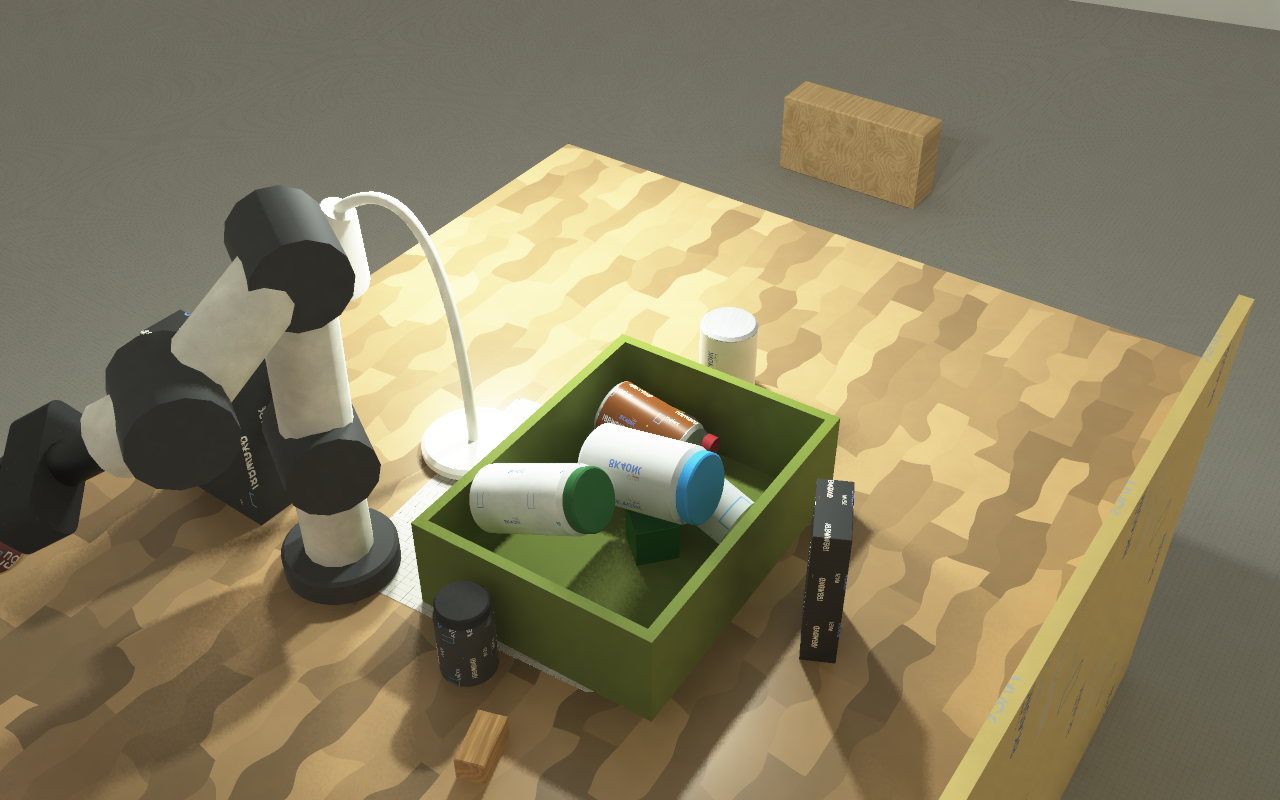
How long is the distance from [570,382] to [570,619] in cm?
35.0

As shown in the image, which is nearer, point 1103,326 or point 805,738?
point 805,738

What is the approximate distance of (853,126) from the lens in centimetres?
333.4

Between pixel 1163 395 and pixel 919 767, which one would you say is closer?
pixel 919 767

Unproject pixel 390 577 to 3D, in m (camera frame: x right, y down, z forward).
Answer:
(-0.278, 0.198, 1.505)

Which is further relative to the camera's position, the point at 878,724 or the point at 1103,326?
the point at 1103,326

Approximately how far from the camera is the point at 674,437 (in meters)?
1.517

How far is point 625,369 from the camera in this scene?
168.7 cm

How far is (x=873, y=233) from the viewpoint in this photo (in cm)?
328.0

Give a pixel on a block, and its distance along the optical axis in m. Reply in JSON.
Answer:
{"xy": [651, 538], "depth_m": 1.504}

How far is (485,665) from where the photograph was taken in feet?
4.531

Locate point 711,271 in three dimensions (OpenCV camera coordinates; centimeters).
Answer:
(10.6, -19.0, 199.9)

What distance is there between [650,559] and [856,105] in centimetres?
211.7

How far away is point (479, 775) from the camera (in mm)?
1295

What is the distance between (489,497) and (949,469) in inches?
23.04

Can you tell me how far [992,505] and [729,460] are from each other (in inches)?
12.56

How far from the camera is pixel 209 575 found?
152.1 centimetres

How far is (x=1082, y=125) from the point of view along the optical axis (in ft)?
12.178
